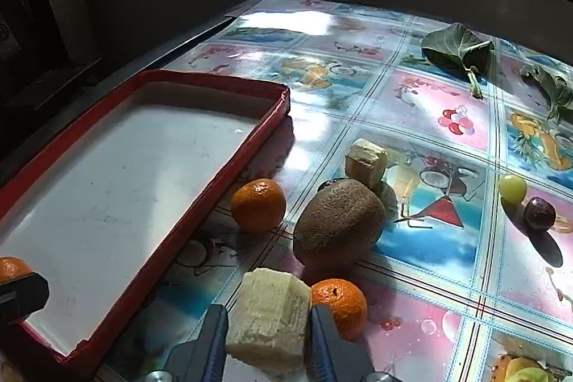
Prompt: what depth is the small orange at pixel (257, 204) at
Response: 21.5cm

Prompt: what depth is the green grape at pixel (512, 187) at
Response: 21.9cm

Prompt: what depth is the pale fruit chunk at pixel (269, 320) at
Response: 10.8cm

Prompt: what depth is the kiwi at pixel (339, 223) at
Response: 19.0cm

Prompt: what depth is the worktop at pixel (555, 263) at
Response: 19.1cm

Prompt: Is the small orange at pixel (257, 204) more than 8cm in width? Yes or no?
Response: No

